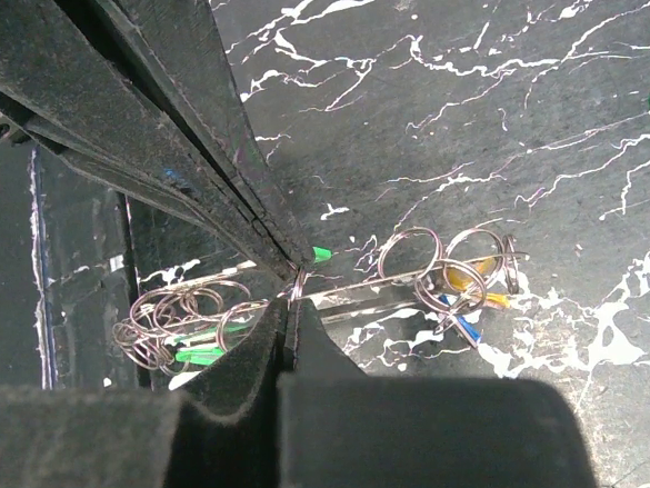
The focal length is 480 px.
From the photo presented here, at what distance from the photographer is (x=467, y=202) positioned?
0.826 ft

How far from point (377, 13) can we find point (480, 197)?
13.1 centimetres

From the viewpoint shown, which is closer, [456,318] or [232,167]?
[232,167]

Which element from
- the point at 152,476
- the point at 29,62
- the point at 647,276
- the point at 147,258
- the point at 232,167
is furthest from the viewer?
the point at 147,258

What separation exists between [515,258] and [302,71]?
0.166m

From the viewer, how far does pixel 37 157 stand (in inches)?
13.62

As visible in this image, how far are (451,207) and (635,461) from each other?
14.0 cm

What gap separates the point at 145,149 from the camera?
100 millimetres

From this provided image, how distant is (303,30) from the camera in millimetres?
304

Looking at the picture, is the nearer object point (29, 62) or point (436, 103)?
point (29, 62)

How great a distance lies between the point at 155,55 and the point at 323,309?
186 mm

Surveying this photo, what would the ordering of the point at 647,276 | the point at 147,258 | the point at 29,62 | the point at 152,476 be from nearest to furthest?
the point at 152,476, the point at 29,62, the point at 647,276, the point at 147,258

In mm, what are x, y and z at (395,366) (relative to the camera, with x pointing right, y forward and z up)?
(35, 244, -62)

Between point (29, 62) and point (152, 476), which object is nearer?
point (152, 476)

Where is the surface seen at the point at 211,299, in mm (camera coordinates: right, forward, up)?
(-66, 280, -32)

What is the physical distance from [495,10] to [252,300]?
0.211 meters

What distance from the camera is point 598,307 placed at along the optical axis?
224 millimetres

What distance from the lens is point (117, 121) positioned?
0.095 m

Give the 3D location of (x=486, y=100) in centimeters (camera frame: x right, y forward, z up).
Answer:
(8.6, 26.1, 7.7)

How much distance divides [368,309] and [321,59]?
0.155m

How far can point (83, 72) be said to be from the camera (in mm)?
87

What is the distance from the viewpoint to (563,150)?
244mm

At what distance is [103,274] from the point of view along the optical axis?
30.9 cm
